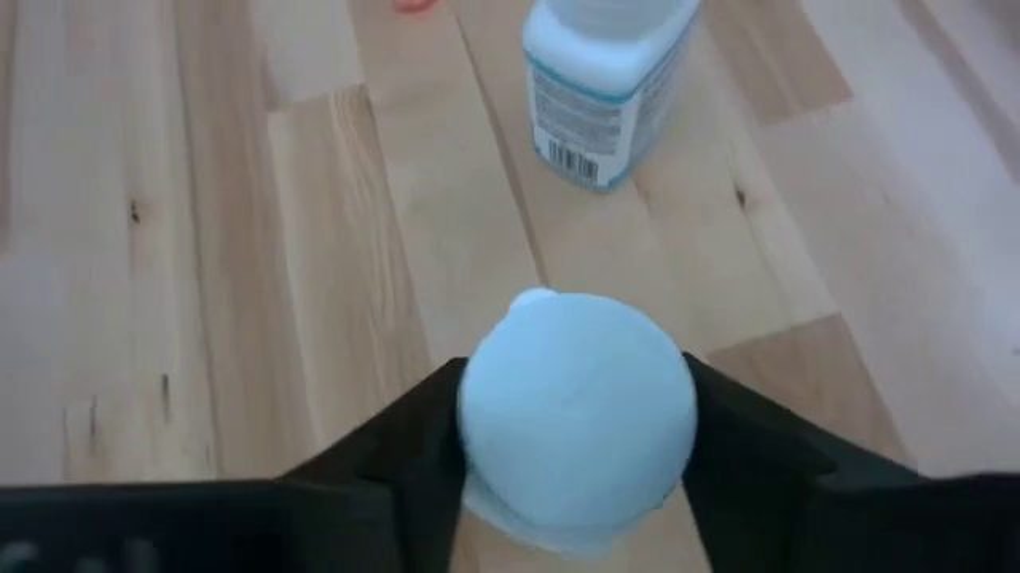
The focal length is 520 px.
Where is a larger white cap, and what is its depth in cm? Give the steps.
Position in the image: (579, 420)
Opposite edges: (461, 388), (687, 456)
Span in the image = √((687 - 461)² + (456 - 388)²) = 236 px
Actual span ≈ 3.9 cm
Distance from the camera = focal length · actual span / span in the image = 520 · 3.9 / 236 = 8.6 cm
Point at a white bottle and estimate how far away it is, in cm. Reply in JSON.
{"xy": [603, 45], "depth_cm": 13.2}
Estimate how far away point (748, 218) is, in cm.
18.2
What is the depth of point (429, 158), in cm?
20.1
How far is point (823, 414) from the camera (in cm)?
16.0
